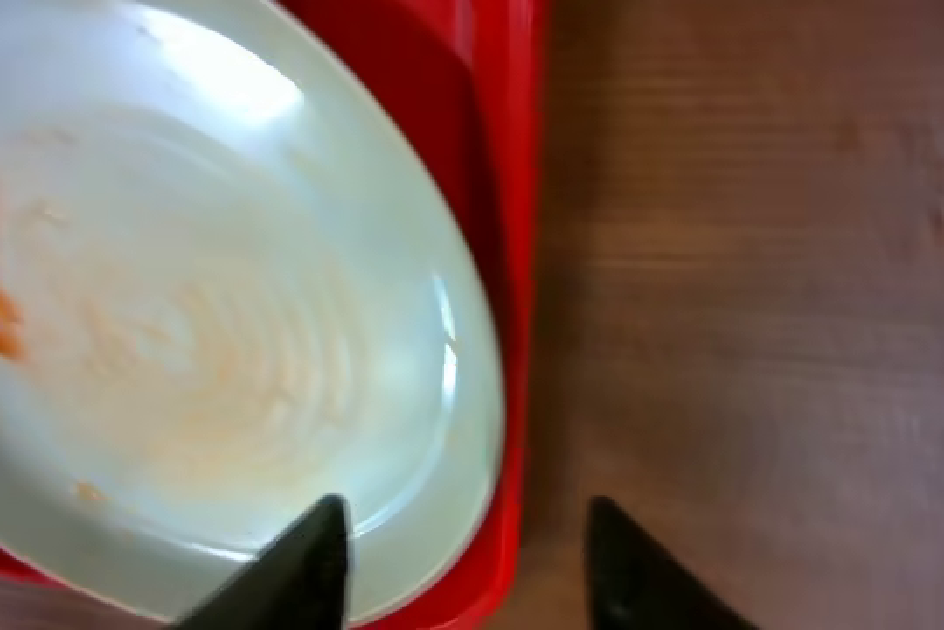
[request] Direction check: does moving the plate at pixel [175, 315] to the tray at pixel [509, 245] mean going left or right in the image?
[reply] right
[request] Would a 2 centimetres advance of the gripper leave its fingertips short of the spot where they're even with the tray at pixel [509, 245]? Write 1 for yes and 0 for no.
[reply] 1
